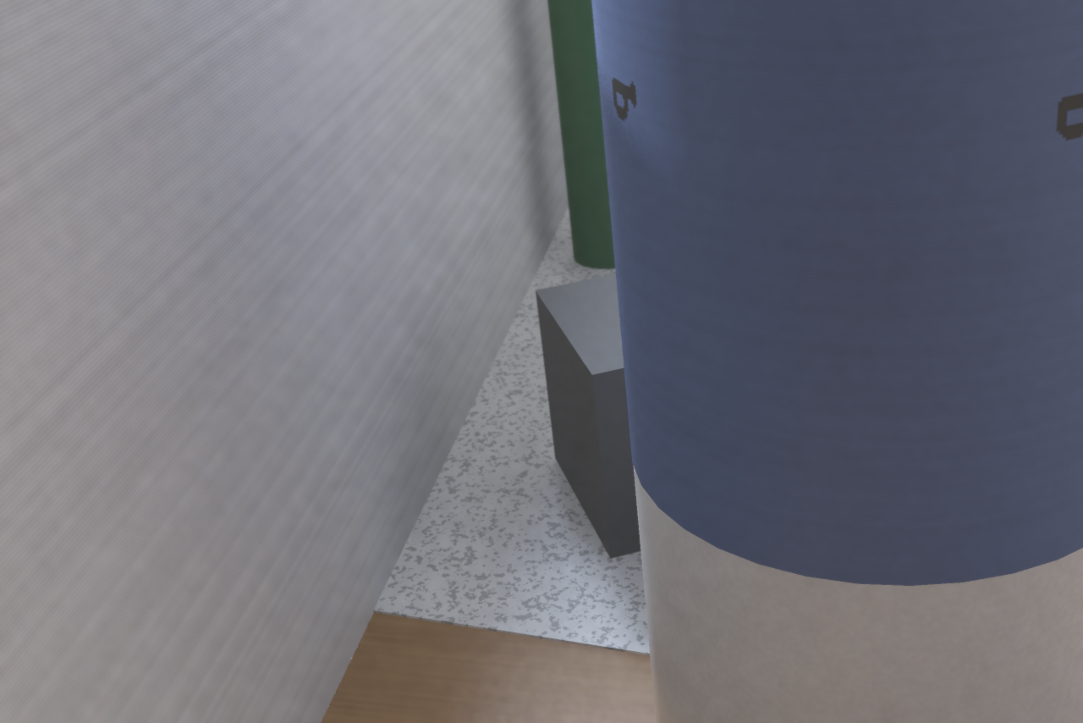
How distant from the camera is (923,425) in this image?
0.132m

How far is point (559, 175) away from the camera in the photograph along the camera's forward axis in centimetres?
34.4

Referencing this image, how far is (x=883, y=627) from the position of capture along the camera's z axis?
0.471 feet

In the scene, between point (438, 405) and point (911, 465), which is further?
point (438, 405)

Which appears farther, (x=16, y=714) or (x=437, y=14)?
(x=437, y=14)

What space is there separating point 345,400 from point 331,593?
0.090 feet

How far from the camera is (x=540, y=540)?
8.83 inches

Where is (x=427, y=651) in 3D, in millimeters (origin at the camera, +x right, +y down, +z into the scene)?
(-17, 42, 203)

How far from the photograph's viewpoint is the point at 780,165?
12.4 cm

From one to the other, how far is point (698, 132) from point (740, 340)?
21mm

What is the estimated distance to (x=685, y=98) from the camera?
0.418 feet

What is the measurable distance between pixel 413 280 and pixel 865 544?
11.1 cm

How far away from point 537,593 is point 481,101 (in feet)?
0.348

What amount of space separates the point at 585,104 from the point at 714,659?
16.7 cm

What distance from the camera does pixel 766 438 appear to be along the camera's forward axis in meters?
0.138

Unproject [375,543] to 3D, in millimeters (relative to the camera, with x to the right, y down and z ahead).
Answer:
(-25, 28, 213)

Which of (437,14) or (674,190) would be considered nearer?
(674,190)

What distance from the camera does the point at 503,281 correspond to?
0.952 ft

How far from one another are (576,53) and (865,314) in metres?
0.179

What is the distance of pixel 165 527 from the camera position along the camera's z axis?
14.9 cm

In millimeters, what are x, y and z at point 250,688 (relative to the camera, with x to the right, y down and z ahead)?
(-35, 40, 170)
